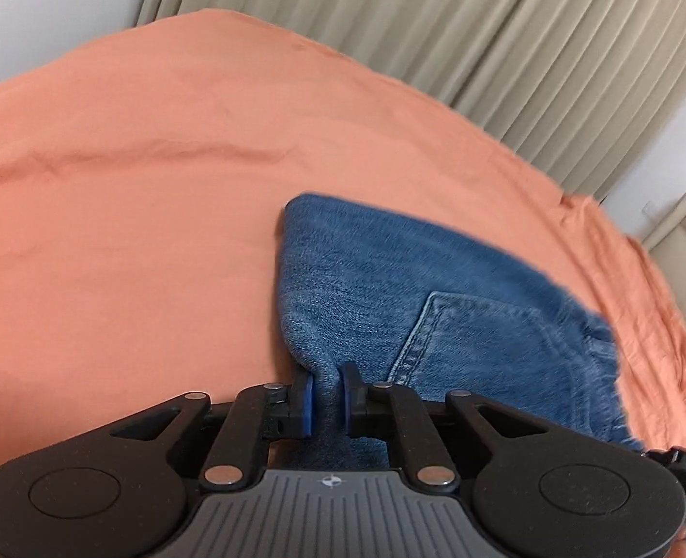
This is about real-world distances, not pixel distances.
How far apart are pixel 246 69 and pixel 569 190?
6.066 feet

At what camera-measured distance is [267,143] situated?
0.29m

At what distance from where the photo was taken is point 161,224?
0.19 m

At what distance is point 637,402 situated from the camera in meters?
0.36

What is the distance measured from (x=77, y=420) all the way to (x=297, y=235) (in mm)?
143

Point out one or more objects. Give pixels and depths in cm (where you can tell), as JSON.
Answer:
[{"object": "pleated curtains", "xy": [498, 43], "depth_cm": 117.3}, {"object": "orange bedsheet", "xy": [112, 250], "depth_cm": 16.0}, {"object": "jeans", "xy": [378, 300]}]

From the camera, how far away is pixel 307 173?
0.28 metres

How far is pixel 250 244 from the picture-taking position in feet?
0.66

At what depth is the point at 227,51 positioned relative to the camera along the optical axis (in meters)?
0.40

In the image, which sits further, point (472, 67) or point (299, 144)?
point (472, 67)

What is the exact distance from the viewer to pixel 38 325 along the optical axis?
0.387ft

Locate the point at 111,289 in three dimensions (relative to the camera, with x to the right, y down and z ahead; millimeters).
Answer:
(-110, 5, 147)

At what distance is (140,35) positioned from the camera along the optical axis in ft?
1.06

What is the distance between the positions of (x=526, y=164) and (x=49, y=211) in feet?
3.41

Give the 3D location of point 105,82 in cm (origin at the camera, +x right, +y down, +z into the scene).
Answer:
(-20.8, -17.6, 23.3)

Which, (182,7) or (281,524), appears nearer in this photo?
(281,524)

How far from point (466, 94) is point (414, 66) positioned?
0.869 feet

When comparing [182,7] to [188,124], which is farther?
[182,7]
